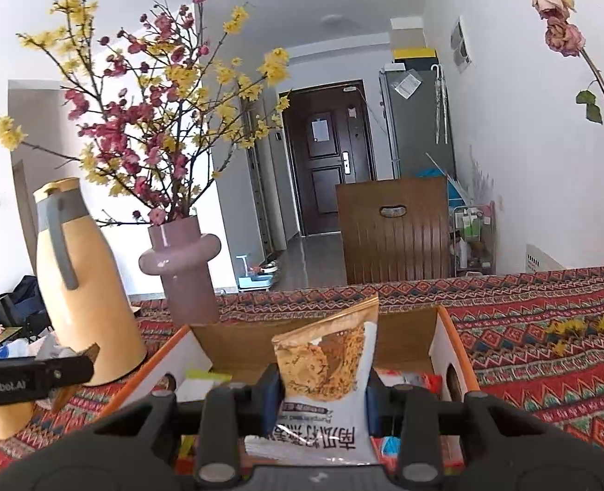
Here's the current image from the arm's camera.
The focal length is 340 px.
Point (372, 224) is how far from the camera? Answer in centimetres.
116.0 cm.

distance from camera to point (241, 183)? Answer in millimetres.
Approximately 3287 mm.

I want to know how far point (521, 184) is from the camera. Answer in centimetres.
131.4 cm.

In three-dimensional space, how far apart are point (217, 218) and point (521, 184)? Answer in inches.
Estimated: 89.4 in.

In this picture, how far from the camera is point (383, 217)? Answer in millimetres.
The camera is 1149 mm from point (383, 217).

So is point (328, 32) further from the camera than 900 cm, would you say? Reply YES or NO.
NO

